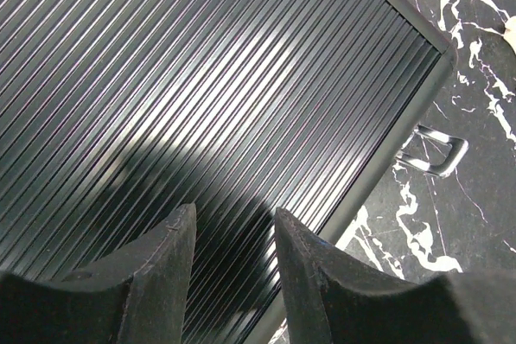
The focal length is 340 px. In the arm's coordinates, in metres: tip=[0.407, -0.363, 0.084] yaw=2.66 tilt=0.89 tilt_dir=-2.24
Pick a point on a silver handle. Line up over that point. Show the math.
Silver handle: pixel (443, 170)
Where the gripper would land: (231, 213)
Error right in the picture: about 0.118 m
Error up in the picture: about 0.021 m
Picture right, in the arm's axes = (cos(yaw), sin(yaw)) = (cos(2.66), sin(2.66)) = (-0.886, 0.463)
Picture up, in the arm's axes = (-sin(yaw), cos(yaw)) = (-0.463, -0.886)
Move = error right * picture right + error up * picture up = 0.118 * (-0.886, 0.463) + 0.021 * (-0.463, -0.886) = (-0.114, 0.036) m
Target = tip + move = (0.407, -0.363) + (-0.114, 0.036) = (0.293, -0.327) m
Distance to move = sqrt((-0.114)^2 + 0.036^2) = 0.120 m
Lined up to begin with (within 0.02 m)? 0.120 >= 0.02, so no
